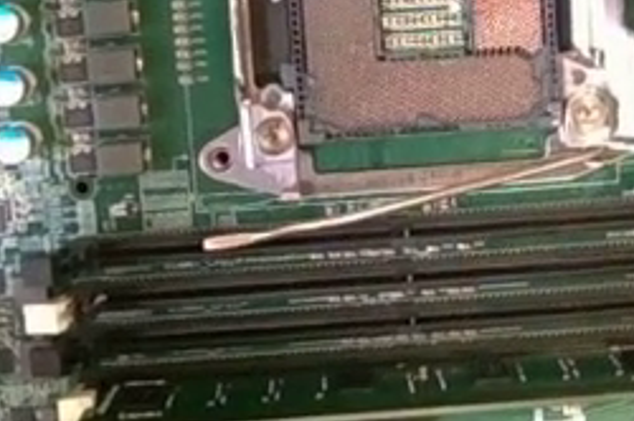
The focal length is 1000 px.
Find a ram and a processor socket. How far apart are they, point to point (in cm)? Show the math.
Ram: pixel (394, 379), depth ≈ 21.9 cm
Processor socket: pixel (422, 26), depth ≈ 22.2 cm
Offset across the image ≈ 7.8 cm
Depth offset = 22.2 - 21.9 = 0.3 cm
Distance = √(offset across the image² + depth offset²) = √(7.8² + 0.3²) = 7.8 cm
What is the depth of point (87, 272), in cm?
22.5
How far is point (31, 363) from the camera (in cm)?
21.4
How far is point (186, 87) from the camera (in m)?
0.224
